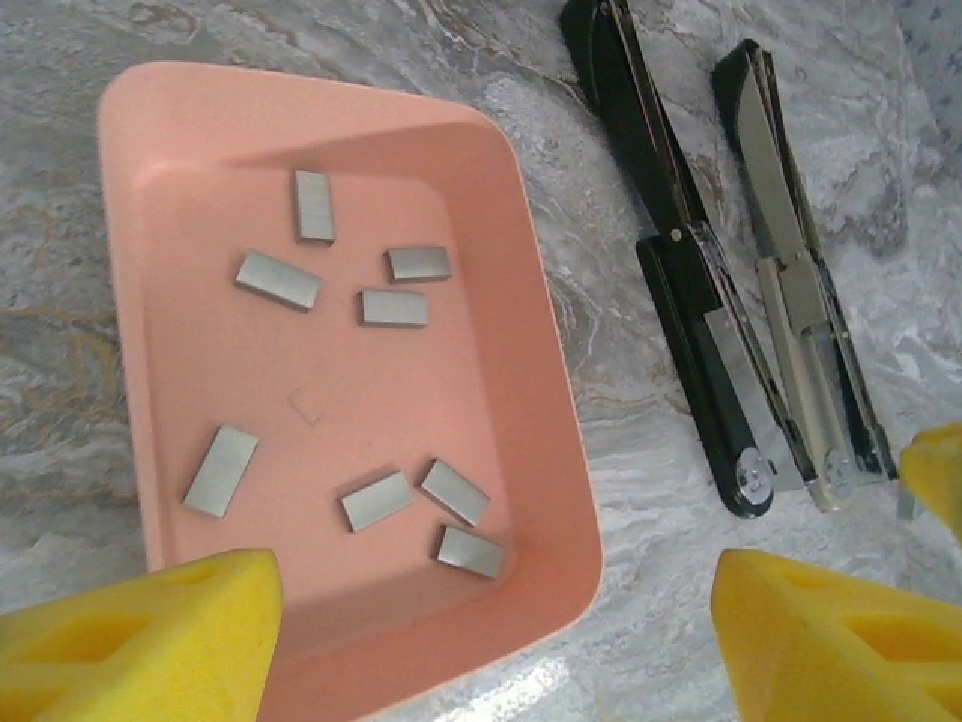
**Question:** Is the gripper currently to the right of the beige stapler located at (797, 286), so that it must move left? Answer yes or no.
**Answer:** no

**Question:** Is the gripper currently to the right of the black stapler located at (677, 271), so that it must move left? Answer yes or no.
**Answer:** no

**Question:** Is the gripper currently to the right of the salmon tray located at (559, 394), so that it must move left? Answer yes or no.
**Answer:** no

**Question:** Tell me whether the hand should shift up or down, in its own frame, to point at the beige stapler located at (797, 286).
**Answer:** down

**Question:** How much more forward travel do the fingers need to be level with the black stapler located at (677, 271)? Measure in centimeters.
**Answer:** 21.6 centimeters

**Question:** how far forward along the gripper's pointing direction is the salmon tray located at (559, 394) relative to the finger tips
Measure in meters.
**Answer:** 0.113 meters

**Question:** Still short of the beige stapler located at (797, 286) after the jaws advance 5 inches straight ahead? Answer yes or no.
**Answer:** yes

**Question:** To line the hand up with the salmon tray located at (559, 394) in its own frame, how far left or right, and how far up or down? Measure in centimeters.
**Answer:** right by 2.2 centimeters, down by 2.8 centimeters

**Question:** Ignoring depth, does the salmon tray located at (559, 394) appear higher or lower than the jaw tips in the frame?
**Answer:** higher

